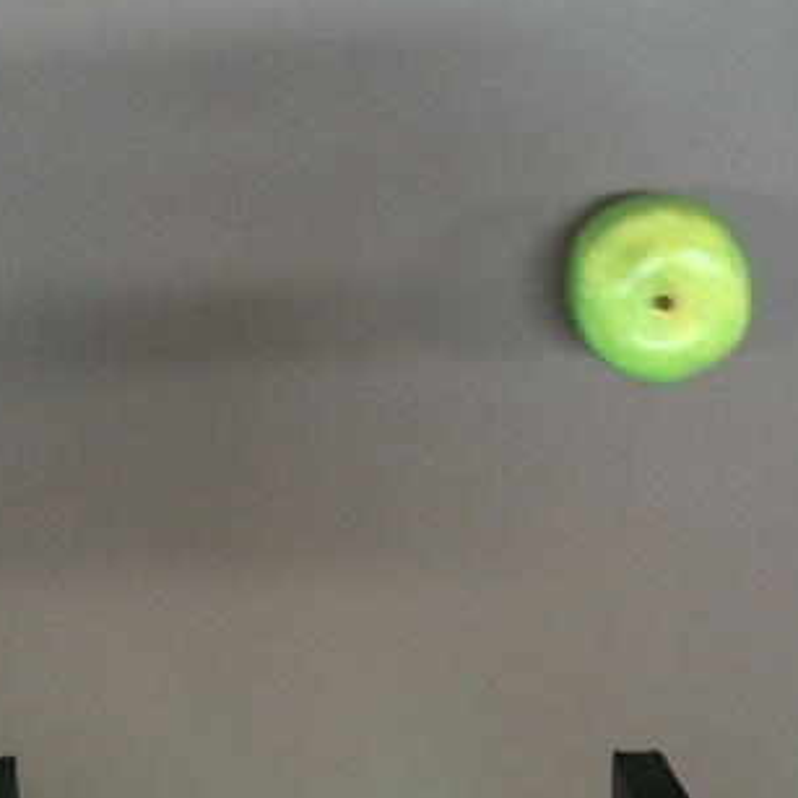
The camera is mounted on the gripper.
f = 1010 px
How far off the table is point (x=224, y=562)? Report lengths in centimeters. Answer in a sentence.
Relative to the table, the height of point (x=224, y=562) is 0.0 cm.
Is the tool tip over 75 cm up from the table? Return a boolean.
false
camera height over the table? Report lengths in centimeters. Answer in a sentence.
The camera is 47.0 cm above the table.
